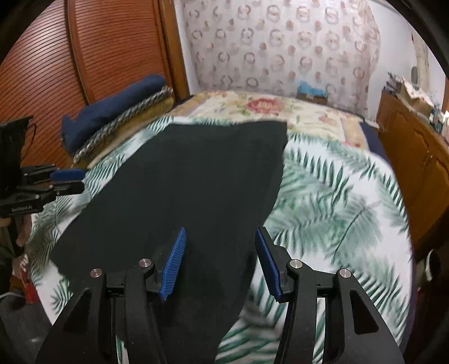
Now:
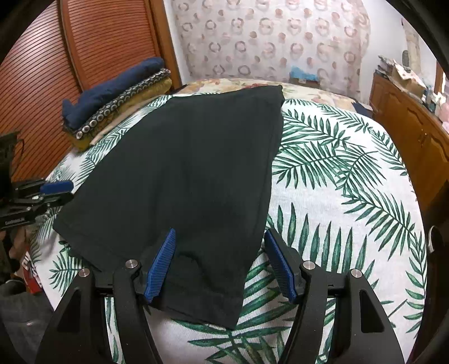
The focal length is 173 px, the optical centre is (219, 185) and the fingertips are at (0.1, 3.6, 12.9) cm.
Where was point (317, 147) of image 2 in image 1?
[315, 203]
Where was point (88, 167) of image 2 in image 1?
[85, 196]
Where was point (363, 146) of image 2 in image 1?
[366, 196]
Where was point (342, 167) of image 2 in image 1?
[338, 230]
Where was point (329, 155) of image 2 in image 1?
[327, 213]
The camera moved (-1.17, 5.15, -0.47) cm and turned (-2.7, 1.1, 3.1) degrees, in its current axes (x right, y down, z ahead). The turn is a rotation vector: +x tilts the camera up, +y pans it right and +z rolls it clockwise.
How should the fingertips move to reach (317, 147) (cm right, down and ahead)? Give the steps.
Same point in image 1: (315, 203)
Lens distortion: too large to triangulate
Depth ≈ 17.8 cm
Right of the camera ≈ 11.5 cm
Down from the camera ≈ -4.4 cm
Offset = (right, down, depth) − fingertips = (11.5, -4.4, 17.8) − (0.1, 3.6, 12.9) = (11.4, -8.0, 4.9) cm
If I closed now, would that point be between the fingertips? no
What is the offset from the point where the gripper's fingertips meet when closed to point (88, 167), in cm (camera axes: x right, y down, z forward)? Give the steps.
Same point in image 1: (85, 196)
Lens distortion: too large to triangulate
Depth ≈ 23.0 cm
Right of the camera ≈ -22.1 cm
Down from the camera ≈ -3.0 cm
Offset = (right, down, depth) − fingertips = (-22.1, -3.0, 23.0) − (0.1, 3.6, 12.9) = (-22.2, -6.6, 10.1) cm
If I closed now, would that point be between the fingertips? no
